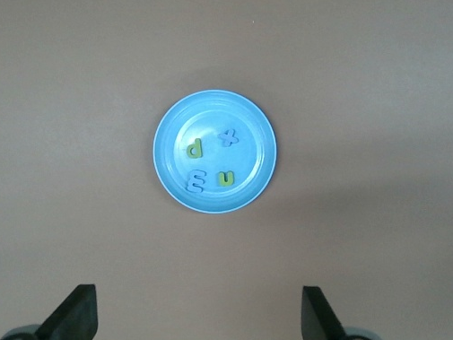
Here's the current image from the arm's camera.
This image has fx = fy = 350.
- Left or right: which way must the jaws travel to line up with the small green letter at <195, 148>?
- The answer is left.
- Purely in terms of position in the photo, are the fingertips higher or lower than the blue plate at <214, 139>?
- In the photo, the fingertips appear lower than the blue plate at <214, 139>.
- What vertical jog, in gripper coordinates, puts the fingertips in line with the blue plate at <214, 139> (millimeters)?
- It's 83 mm up in the gripper's frame.
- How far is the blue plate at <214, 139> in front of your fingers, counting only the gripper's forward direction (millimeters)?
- Roughly 427 mm.
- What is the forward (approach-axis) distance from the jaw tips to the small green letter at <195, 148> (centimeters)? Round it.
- 42 cm ahead.
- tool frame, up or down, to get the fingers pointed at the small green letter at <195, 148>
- Go up.
